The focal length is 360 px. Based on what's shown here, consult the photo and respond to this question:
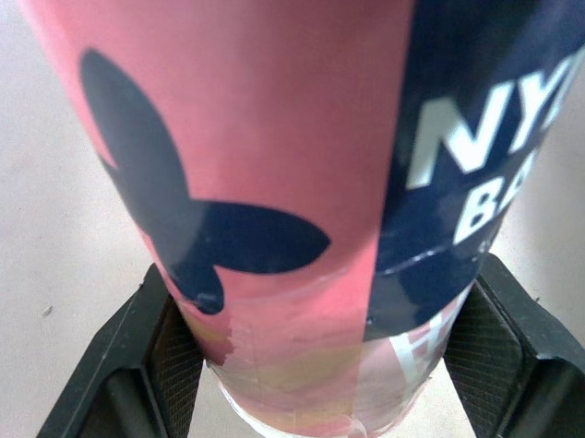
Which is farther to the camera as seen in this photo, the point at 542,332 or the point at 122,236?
the point at 122,236

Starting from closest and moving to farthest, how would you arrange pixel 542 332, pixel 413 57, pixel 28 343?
pixel 413 57
pixel 542 332
pixel 28 343

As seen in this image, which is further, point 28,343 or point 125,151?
point 28,343

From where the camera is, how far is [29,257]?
128 millimetres

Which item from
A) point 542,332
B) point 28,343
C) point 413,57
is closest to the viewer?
point 413,57

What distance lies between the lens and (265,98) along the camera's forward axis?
0.037 metres

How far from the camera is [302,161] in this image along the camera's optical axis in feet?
0.135

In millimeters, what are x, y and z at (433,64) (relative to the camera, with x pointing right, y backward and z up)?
(14, -36, 15)

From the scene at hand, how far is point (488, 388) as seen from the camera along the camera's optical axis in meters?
0.066

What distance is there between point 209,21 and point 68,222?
124mm

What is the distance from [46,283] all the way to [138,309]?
0.083 m

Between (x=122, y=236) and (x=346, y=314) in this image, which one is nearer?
(x=346, y=314)

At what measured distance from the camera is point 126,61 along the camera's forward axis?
0.123 ft

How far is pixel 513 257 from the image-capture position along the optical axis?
125 millimetres

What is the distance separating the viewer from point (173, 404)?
0.066 meters

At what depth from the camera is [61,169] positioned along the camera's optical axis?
13.8cm

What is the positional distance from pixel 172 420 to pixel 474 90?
7.1 cm

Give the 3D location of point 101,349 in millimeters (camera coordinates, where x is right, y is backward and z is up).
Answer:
(-32, -60, -22)

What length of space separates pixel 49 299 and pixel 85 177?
4.5 centimetres

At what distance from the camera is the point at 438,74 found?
3.7 centimetres

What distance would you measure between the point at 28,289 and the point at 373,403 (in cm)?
12.1

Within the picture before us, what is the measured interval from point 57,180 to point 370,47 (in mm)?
140

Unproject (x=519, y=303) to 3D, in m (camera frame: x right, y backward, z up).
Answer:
(0.040, -0.063, -0.015)
